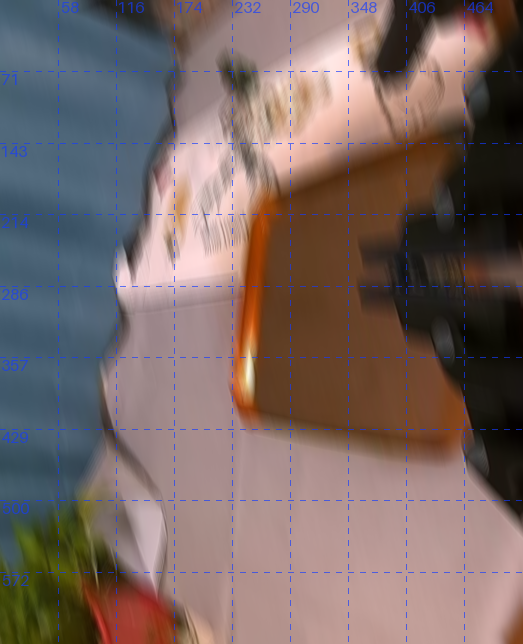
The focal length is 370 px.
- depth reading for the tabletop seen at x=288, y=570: 32.2 cm.
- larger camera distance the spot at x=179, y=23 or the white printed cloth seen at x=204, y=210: The spot at x=179, y=23.
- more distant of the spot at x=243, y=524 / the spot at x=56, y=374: The spot at x=56, y=374.
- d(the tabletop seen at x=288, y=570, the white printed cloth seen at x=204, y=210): 48.9 cm.
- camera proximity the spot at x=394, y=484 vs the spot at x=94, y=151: The spot at x=394, y=484.
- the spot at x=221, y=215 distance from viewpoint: 49.5 cm.
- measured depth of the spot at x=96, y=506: 47.9 cm.
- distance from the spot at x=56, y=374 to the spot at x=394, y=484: 60.3 cm.
